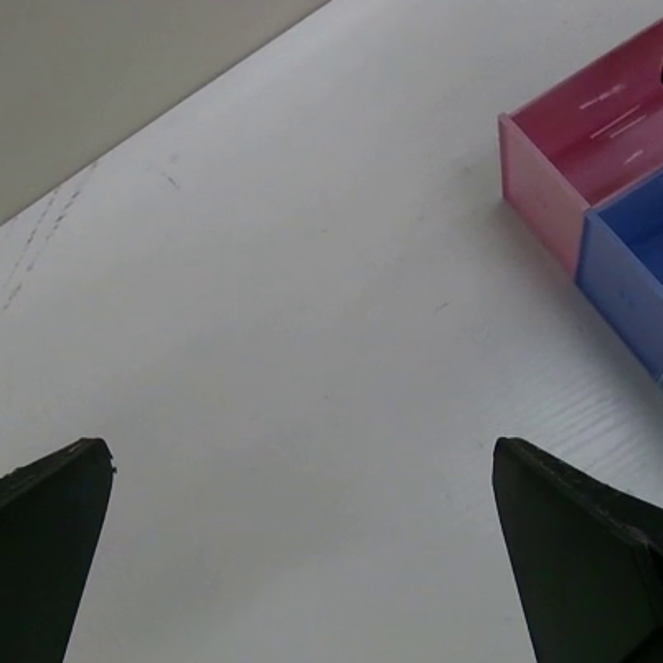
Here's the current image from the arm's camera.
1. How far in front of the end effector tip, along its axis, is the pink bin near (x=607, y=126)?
Estimated 0.284 m.
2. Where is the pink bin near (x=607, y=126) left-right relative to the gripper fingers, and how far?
That's 0.181 m to the right.
